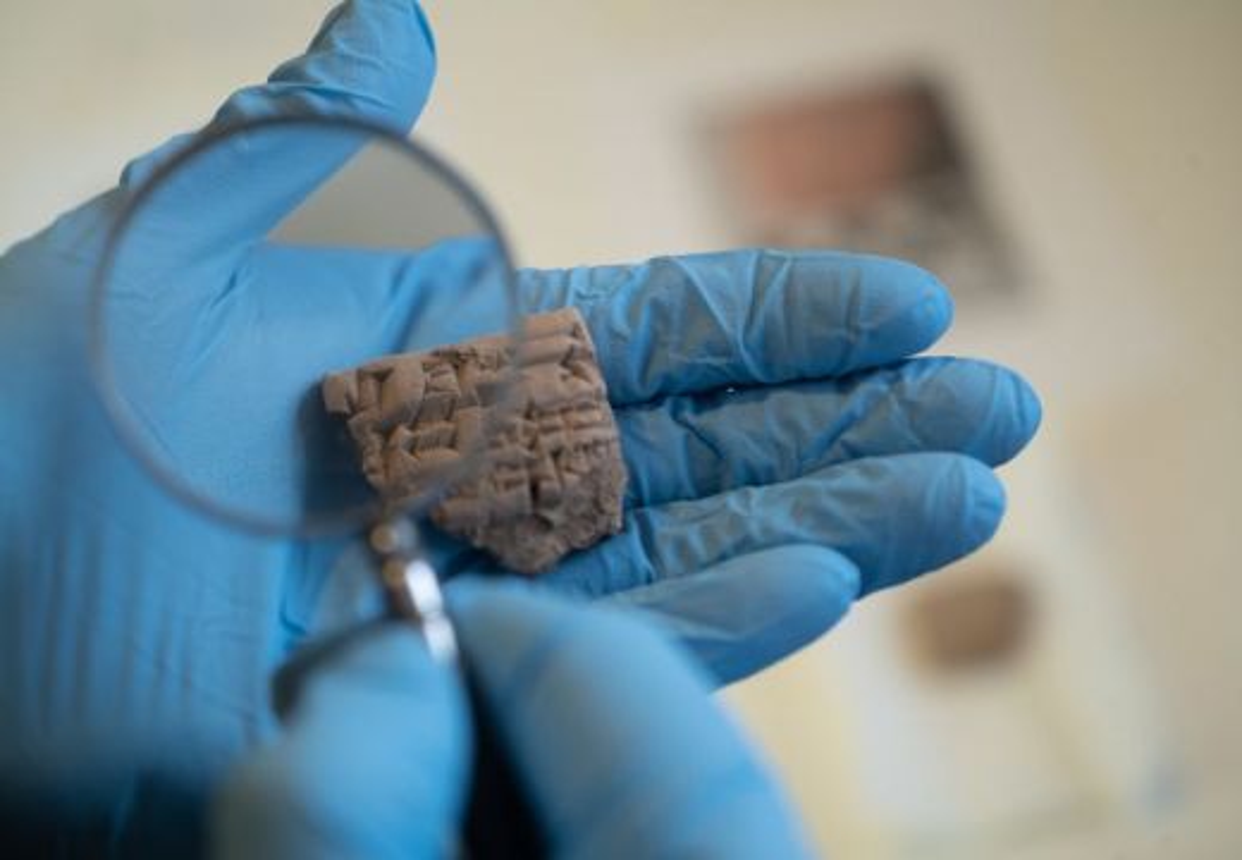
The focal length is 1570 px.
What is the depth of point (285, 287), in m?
0.262
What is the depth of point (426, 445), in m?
0.237
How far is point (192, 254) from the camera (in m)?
0.244
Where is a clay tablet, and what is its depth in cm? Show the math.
Location: (521, 445)
Edge pixels: (326, 378), (624, 486)
Apparent size = √((624 − 326)² + (486 − 378)²) = 317 px
True size ≈ 4.9 cm
Distance from the camera = focal length × true size ÷ apparent size = 1570 × 4.9 ÷ 317 = 24.3 cm
